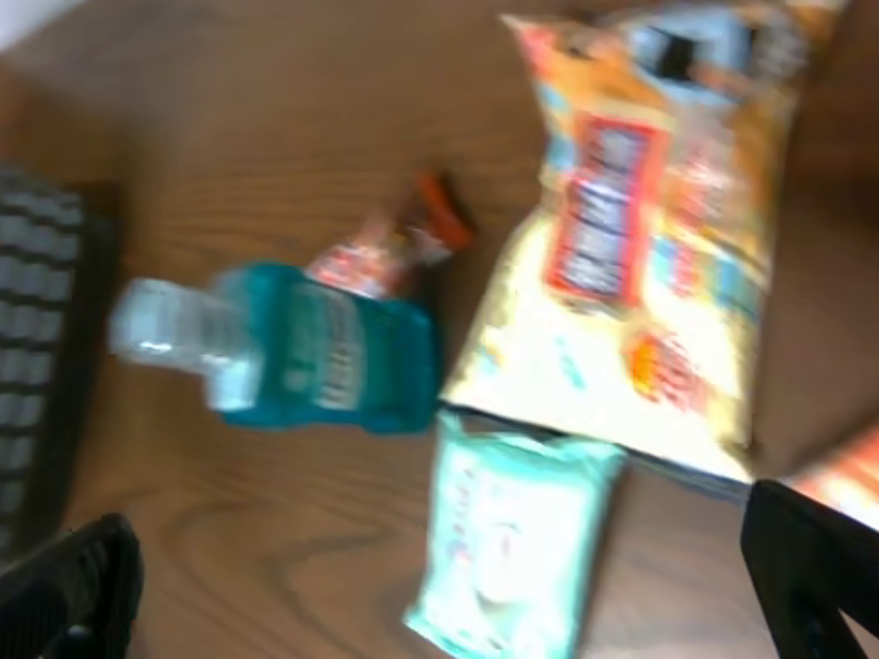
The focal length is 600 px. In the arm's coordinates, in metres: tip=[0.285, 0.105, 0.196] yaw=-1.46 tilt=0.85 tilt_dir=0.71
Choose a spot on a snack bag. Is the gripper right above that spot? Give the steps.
Snack bag: pixel (523, 490)
Where the gripper would land: (674, 504)
Error right in the image ≈ -0.053 m
Error up in the image ≈ 0.006 m
Image right, in the arm's axes = (cos(yaw), sin(yaw)) = (cos(-1.46), sin(-1.46)) = (0.111, -0.994)
Image up, in the arm's axes = (-sin(yaw), cos(yaw)) = (0.994, 0.111)
Move = error right × image right + error up × image up = -0.053 × (0.111, -0.994) + 0.006 × (0.994, 0.111) = (0.000, 0.053) m
Target = tip + move = (0.285, 0.105) + (0.000, 0.053) = (0.285, 0.158) m
Length of the move = √(0.000² + 0.053²) = 0.053 m
Lined up (within 0.02 m)? 0.053 ≥ 0.02, so no
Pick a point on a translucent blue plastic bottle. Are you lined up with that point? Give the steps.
Translucent blue plastic bottle: pixel (309, 353)
Where the gripper would land: (674, 504)
Error right in the image ≈ -0.122 m
Error up in the image ≈ 0.062 m
Image right, in the arm's axes = (cos(yaw), sin(yaw)) = (cos(-1.46), sin(-1.46)) = (0.111, -0.994)
Image up, in the arm's axes = (-sin(yaw), cos(yaw)) = (0.994, 0.111)
Move = error right × image right + error up × image up = -0.122 × (0.111, -0.994) + 0.062 × (0.994, 0.111) = (0.048, 0.128) m
Target = tip + move = (0.285, 0.105) + (0.048, 0.128) = (0.333, 0.233) m
Length of the move = √(0.048² + 0.128²) = 0.137 m
Lined up (within 0.02 m)? 0.137 ≥ 0.02, so no
